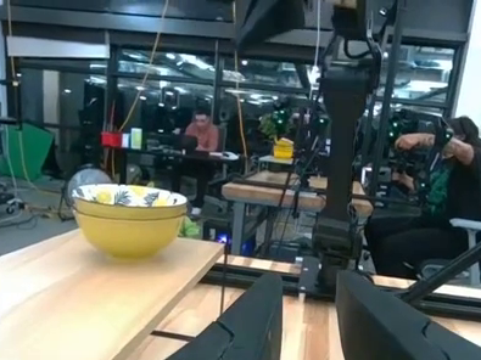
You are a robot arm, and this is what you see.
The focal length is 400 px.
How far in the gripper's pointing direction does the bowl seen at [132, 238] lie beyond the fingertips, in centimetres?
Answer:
About 26.4 centimetres
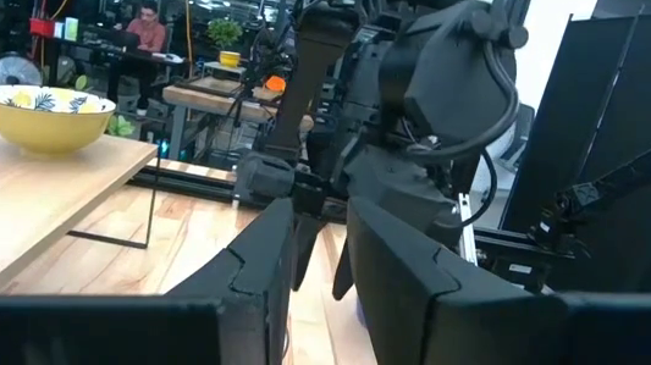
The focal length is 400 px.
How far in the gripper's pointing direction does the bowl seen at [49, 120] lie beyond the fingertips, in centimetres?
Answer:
About 24.5 centimetres
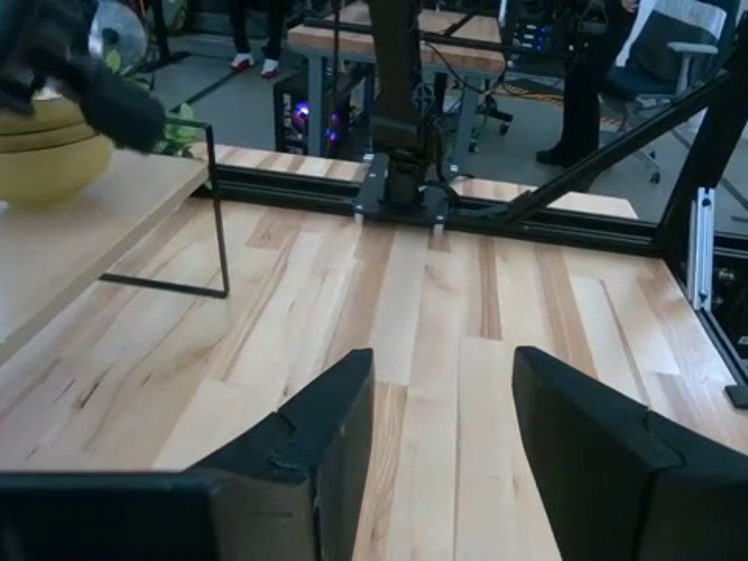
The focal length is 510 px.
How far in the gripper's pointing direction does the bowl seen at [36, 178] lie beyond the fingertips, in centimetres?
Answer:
About 22.6 centimetres
